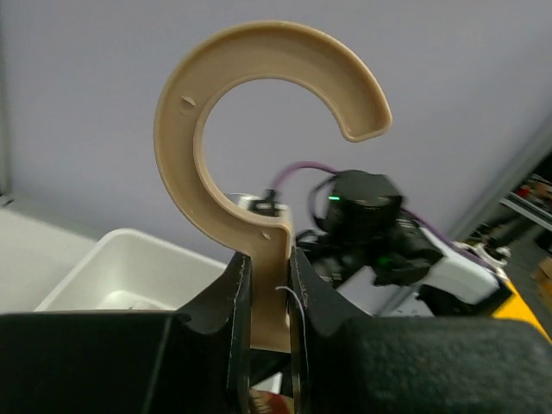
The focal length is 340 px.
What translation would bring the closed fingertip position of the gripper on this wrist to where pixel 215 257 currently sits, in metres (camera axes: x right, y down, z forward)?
(-0.159, 0.103, 0.724)

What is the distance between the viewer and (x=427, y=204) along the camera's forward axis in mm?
732

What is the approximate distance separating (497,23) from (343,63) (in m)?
0.61

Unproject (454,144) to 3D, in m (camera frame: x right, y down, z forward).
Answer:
(0.346, -0.128, 0.653)

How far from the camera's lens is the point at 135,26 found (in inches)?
23.30

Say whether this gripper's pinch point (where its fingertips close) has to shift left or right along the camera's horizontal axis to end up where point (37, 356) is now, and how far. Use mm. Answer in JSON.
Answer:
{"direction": "left", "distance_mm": 21}

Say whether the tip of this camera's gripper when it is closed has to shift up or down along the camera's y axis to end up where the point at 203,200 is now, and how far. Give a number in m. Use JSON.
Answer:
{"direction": "up", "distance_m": 0.023}

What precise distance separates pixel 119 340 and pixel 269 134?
663 millimetres

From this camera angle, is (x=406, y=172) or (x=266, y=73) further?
(x=406, y=172)

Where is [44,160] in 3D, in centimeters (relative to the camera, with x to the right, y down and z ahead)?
(-53.5, -11.3, 76.4)

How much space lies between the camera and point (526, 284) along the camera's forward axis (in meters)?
3.30

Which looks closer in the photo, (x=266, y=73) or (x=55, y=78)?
(x=266, y=73)

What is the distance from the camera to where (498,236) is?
1270 millimetres

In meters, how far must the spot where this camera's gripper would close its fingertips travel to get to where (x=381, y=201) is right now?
0.18

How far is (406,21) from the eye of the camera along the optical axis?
0.55 metres

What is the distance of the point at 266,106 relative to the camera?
0.65 meters

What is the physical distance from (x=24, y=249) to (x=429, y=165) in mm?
849

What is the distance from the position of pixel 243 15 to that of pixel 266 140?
0.734ft

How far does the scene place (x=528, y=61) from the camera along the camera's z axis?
56.6 centimetres

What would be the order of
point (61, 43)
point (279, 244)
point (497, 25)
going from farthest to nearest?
point (61, 43)
point (497, 25)
point (279, 244)

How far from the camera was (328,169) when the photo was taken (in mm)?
698

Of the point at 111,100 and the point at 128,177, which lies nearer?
the point at 111,100

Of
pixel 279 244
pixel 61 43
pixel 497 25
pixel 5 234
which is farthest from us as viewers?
pixel 5 234

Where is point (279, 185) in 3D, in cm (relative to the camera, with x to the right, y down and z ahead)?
(0.4, -5.3, 73.3)

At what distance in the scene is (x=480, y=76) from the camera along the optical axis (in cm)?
58.4

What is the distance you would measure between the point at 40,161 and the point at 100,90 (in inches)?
9.99

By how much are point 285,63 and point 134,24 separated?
0.62 meters
